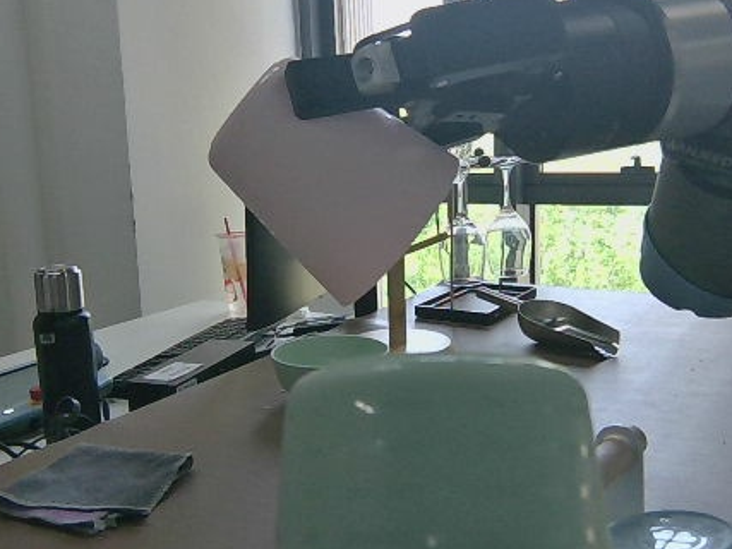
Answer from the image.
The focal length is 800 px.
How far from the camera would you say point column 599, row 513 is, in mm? 124
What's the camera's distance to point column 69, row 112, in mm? 2521
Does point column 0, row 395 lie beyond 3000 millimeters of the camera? No.
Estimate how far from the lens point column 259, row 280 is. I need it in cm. 112.4
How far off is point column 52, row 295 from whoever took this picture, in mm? 1019
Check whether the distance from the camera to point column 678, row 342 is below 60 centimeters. No.
